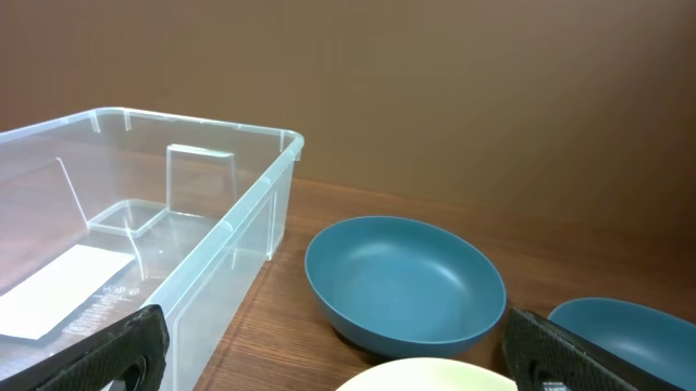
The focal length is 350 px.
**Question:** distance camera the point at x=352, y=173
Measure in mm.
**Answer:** ~636 mm

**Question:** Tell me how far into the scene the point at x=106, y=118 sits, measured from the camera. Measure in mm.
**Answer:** ~471 mm

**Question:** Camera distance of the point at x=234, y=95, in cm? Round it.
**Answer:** ~61 cm

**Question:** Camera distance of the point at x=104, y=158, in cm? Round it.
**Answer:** ~47 cm

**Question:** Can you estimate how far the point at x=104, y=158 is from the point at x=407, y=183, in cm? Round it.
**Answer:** ~46 cm

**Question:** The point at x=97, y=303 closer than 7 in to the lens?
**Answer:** no

